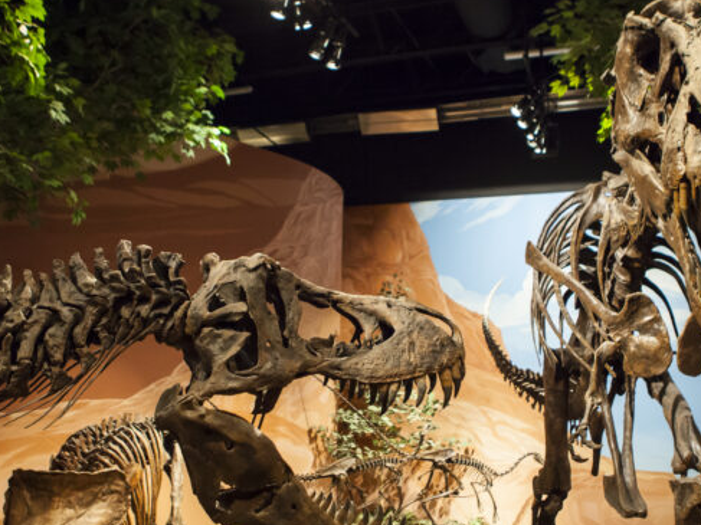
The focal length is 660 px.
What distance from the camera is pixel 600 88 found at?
5609 millimetres

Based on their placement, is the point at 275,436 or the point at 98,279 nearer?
the point at 98,279

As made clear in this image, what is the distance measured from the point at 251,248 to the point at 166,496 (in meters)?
2.69

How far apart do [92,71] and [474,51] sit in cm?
442

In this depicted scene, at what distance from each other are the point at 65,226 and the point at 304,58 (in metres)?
4.10

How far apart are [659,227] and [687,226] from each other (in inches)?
7.4

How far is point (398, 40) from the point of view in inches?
340

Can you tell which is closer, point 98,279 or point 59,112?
point 98,279

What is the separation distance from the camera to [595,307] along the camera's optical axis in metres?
3.54

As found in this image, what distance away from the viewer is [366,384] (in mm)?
2498

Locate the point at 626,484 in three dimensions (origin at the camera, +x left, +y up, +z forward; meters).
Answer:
(-1.49, -1.19, 3.47)

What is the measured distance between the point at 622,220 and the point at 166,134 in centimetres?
359

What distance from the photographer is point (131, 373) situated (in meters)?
6.39

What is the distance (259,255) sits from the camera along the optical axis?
282cm

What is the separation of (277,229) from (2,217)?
2643mm

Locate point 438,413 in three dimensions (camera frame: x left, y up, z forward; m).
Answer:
(-1.13, -1.93, 8.42)

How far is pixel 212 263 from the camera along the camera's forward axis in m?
2.97

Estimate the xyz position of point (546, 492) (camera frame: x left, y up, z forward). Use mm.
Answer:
(-1351, -1587, 4477)

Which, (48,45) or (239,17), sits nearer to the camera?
(48,45)

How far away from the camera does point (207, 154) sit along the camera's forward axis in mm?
6947

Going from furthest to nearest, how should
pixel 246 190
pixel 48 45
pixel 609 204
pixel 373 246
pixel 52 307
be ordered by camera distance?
1. pixel 373 246
2. pixel 246 190
3. pixel 48 45
4. pixel 609 204
5. pixel 52 307

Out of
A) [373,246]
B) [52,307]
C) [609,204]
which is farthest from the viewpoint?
[373,246]

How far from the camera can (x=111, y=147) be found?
18.0ft
